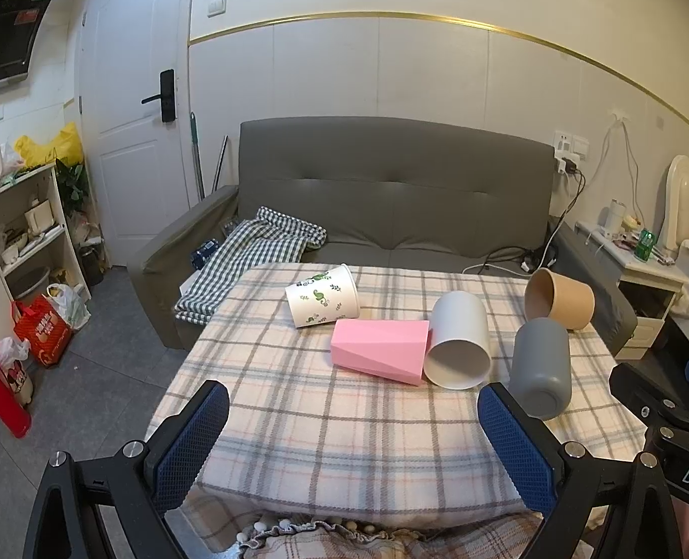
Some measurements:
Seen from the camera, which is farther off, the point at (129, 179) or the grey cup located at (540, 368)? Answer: Looks like the point at (129, 179).
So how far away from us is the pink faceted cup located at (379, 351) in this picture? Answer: 29.4 centimeters from the camera.
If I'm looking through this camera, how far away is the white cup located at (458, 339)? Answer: The depth is 27.5 centimeters.
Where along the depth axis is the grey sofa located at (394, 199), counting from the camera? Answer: 102.5 centimeters.
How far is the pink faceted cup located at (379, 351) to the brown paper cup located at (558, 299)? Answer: Roughly 26.0 centimeters.
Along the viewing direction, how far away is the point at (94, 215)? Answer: 145.7 centimeters, roughly.
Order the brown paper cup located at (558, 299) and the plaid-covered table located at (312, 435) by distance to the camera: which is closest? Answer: The plaid-covered table is closest.
